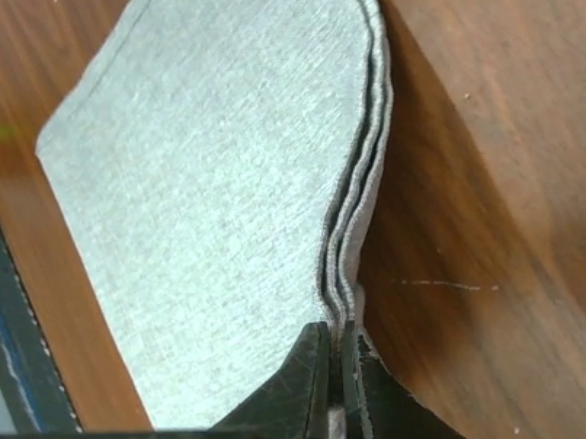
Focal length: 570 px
Looking through the camera, the spot at pixel (314, 218) is about 24.1cm away.
The depth of the spot at pixel (159, 317) is 32.9cm.
Measured point to point, the spot at pixel (426, 90) and the spot at pixel (575, 34) are 5.2cm apart.
In terms of distance to the camera, between the spot at pixel (201, 6) and the spot at pixel (407, 164) the larger belongs to the spot at pixel (201, 6).
The image puts the spot at pixel (575, 34) at a depth of 16.7cm.
For the spot at pixel (426, 90) versus the spot at pixel (282, 343), the deeper object is the spot at pixel (282, 343).
The spot at pixel (159, 317) and the spot at pixel (314, 218) sit about 13.4cm from each other.
